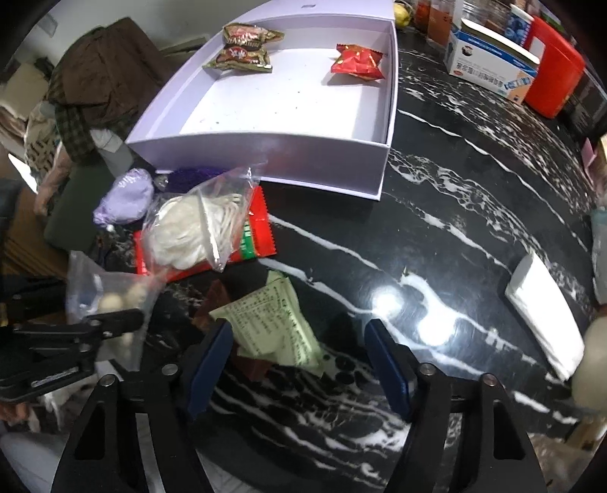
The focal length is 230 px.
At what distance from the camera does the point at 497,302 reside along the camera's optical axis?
0.125m

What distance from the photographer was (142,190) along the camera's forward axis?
0.181 meters

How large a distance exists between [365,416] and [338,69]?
29.0 centimetres

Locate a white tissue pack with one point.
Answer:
(546,315)

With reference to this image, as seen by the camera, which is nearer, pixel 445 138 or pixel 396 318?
pixel 396 318

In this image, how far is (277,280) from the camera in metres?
0.151

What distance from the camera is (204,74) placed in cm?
20.2

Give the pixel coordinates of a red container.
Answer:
[554,80]

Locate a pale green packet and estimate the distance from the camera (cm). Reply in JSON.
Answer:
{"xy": [277, 326], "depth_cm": 13.0}

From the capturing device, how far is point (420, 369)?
0.229 ft

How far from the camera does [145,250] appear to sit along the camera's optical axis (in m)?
0.153

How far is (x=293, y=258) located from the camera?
16.0 centimetres

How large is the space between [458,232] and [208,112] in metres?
0.270

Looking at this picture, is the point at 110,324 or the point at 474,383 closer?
the point at 474,383

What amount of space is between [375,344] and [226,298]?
0.335ft

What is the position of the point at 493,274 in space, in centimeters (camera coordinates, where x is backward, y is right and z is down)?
(-13.0, 14.5, 1.2)

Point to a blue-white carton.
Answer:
[489,65]

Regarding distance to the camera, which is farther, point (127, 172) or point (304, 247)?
point (127, 172)

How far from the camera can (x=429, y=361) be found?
12.8cm

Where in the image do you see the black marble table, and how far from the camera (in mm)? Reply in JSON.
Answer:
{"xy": [455, 212], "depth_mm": 146}

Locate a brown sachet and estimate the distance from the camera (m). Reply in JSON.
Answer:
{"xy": [254, 368], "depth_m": 0.144}

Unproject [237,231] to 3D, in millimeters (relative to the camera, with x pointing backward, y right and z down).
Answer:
(-152, -41, -18)

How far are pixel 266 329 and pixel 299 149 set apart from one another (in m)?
0.106
